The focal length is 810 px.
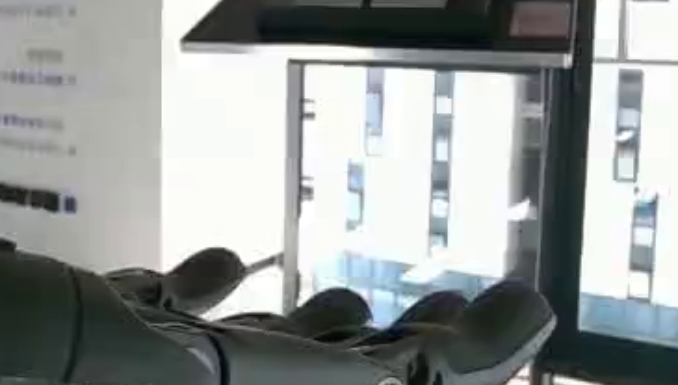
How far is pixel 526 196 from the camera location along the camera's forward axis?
397.8 cm

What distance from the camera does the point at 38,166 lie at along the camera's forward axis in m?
3.646

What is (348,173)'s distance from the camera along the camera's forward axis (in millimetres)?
4371

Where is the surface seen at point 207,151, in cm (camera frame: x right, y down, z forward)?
(-59.3, -18.9, 360.9)

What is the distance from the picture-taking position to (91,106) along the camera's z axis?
11.330 ft

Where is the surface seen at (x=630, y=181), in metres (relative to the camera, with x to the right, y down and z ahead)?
(1.315, -0.056, 3.655)

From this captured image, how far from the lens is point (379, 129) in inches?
167.50

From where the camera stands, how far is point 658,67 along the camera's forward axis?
11.606ft

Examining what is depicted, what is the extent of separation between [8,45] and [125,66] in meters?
0.677

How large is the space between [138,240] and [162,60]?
0.780 m

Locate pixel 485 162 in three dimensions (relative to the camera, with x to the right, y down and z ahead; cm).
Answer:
(73.2, -15.5, 404.3)

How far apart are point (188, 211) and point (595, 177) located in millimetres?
1847

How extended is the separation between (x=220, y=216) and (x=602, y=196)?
1.764 m

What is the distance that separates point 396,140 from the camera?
422.3 cm

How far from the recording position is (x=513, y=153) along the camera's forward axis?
13.012 ft

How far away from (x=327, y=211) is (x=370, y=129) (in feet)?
1.724

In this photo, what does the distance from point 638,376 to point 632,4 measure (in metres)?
1.664

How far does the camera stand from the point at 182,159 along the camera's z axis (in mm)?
3461
